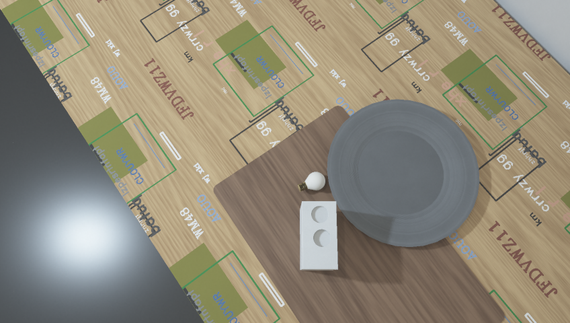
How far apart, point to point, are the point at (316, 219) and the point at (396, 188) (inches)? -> 6 inches
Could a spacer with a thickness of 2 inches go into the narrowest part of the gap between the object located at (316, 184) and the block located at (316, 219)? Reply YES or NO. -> NO
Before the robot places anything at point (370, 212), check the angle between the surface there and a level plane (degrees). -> 16 deg
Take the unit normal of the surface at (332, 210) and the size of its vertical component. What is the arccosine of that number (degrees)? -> 0 deg
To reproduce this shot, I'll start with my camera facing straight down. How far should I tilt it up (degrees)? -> 16 deg
